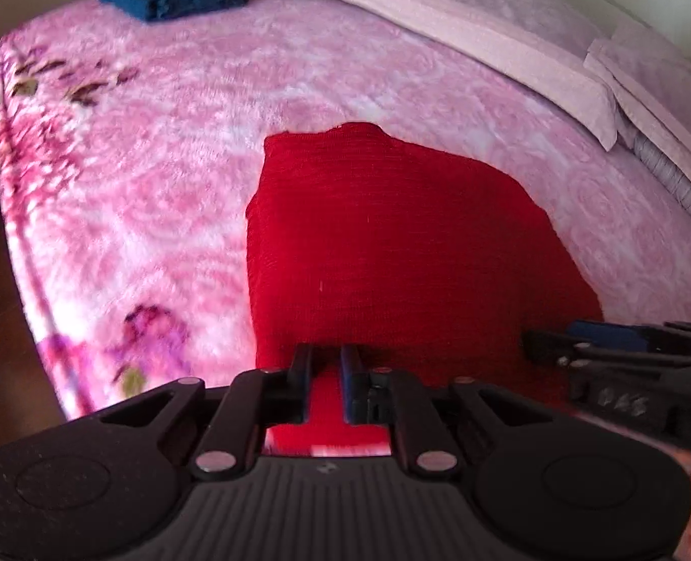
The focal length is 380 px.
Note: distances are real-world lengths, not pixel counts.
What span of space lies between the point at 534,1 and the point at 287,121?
60.9cm

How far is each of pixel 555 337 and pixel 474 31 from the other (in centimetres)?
62.2

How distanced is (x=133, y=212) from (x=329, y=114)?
24.4cm

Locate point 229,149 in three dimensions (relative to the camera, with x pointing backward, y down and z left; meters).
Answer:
(-0.340, -0.124, 0.110)

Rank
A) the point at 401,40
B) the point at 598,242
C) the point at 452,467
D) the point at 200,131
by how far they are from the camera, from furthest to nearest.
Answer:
the point at 401,40 → the point at 598,242 → the point at 200,131 → the point at 452,467

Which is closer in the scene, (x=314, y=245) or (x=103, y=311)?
(x=314, y=245)

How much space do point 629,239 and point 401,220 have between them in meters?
0.431

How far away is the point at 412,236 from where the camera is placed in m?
0.202

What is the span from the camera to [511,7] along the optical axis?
53.2 centimetres

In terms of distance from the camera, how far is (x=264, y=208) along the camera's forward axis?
218 mm

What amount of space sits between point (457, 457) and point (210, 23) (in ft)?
2.337

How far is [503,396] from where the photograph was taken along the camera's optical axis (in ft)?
0.295

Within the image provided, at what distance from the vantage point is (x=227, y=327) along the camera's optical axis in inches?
9.63

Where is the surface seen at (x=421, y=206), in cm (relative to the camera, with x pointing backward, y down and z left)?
(-21.6, -4.2, -4.4)

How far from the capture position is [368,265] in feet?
0.615

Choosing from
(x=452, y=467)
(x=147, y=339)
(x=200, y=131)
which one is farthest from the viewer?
(x=200, y=131)

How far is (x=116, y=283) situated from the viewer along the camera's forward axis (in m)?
0.244

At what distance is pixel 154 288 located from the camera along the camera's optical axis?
24.8cm

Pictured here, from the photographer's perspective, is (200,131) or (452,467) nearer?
(452,467)

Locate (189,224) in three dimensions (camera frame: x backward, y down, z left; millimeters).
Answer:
(-284, -44, 123)

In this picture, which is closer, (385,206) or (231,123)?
(385,206)

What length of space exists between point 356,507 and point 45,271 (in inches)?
11.91

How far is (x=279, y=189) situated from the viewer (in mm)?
222
